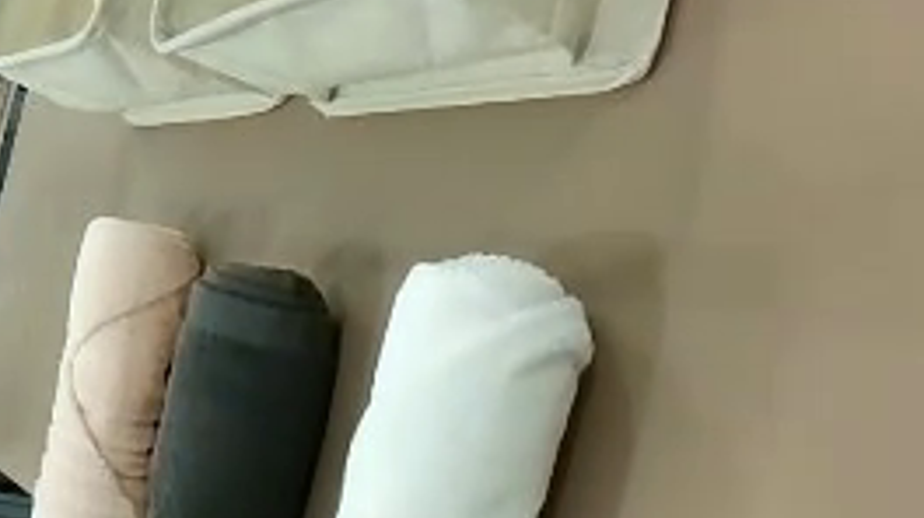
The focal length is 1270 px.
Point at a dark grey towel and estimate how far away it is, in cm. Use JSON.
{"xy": [253, 365], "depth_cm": 63.2}
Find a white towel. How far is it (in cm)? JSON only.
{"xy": [488, 348], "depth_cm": 47.2}
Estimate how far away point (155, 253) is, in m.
0.810
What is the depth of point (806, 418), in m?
0.410
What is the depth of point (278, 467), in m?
0.641
